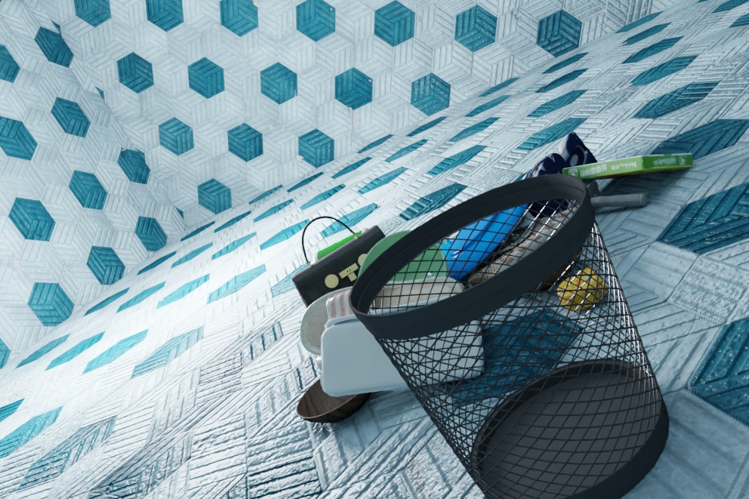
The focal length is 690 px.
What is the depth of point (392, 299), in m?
0.979
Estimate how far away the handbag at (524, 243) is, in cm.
105.5
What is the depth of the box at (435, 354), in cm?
90.4
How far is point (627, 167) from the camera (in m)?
1.131
